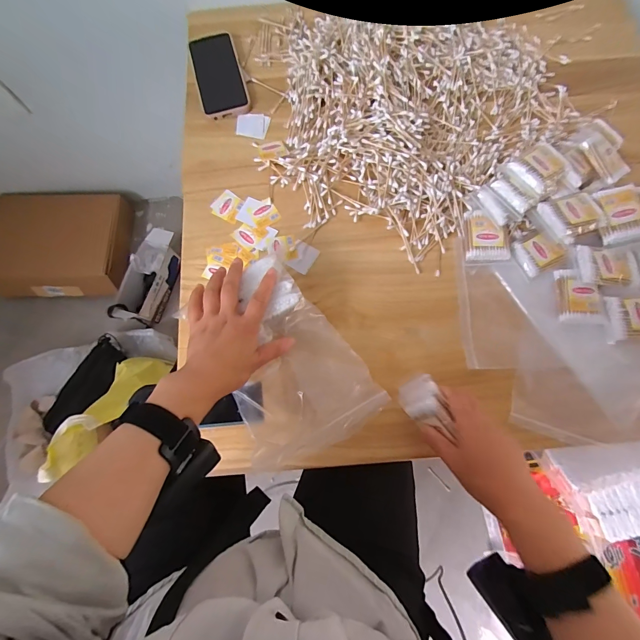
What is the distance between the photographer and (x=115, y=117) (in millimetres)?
991

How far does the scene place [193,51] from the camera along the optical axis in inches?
23.16

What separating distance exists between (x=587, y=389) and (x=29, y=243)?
1.412 m

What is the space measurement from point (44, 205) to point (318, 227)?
1038mm

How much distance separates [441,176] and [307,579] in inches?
20.20

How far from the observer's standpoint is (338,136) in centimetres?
50.2

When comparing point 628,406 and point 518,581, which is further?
point 628,406

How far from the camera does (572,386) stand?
43.7 centimetres

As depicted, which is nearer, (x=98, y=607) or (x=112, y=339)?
(x=98, y=607)

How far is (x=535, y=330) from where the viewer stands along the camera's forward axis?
0.455m

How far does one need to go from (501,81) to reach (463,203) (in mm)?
251

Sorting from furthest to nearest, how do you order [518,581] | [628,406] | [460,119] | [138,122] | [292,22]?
[138,122], [292,22], [460,119], [628,406], [518,581]

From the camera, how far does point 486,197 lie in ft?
1.556

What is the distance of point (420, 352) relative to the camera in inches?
17.48

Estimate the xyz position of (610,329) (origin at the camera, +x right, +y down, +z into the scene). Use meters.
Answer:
(0.374, 0.012, 0.440)

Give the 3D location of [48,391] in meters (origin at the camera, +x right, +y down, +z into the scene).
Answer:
(-0.745, 0.196, 0.936)

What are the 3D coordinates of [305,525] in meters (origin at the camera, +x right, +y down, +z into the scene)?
(-0.016, 0.230, 0.383)

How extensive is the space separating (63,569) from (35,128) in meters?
1.038

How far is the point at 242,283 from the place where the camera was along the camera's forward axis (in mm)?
404

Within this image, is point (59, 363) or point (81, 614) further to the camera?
point (59, 363)

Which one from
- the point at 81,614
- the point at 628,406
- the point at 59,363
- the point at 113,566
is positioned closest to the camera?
the point at 81,614

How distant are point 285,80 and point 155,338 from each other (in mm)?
728

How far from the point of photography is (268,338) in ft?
1.281
